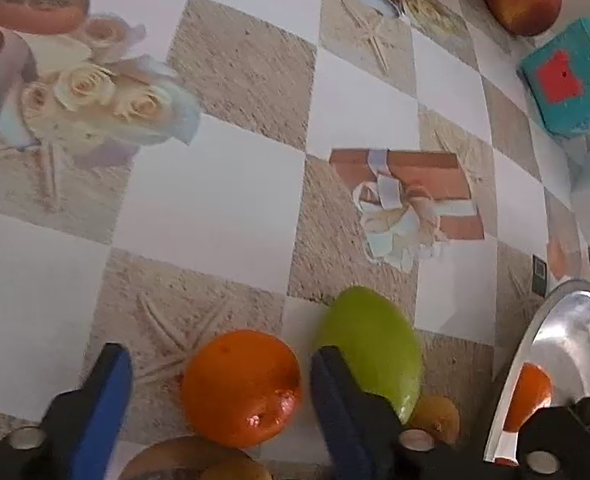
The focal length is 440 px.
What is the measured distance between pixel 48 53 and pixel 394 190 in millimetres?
163

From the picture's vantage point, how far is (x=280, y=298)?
164 mm

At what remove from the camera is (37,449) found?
0.064m

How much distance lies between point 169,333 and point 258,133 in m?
0.088

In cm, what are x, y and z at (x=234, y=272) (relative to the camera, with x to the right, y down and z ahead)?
(-2.1, 1.2, 15.8)

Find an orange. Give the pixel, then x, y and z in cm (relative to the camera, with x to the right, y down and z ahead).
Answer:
(242, 390), at (-1.4, 4.2, 11.8)

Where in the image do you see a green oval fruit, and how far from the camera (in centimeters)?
(375,348), 14.2 centimeters

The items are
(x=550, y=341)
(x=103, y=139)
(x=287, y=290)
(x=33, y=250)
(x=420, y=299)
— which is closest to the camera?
(x=33, y=250)

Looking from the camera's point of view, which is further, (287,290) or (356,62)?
(356,62)

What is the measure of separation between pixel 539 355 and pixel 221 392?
21.7 centimetres

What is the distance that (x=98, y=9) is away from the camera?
15.4cm

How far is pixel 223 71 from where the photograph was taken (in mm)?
176

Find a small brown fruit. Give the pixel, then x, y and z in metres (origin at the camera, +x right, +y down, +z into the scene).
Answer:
[437, 413], at (0.061, 0.070, 0.166)

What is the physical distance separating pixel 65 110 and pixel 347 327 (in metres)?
0.125

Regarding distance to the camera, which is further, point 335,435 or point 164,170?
point 164,170

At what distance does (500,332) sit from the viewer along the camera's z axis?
0.229m

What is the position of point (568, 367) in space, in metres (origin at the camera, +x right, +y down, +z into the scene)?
(0.197, 0.088, 0.262)

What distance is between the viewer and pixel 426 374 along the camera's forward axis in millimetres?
193

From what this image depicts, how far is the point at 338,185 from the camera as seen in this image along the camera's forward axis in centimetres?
19.1

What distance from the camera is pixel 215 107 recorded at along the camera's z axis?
0.170 metres
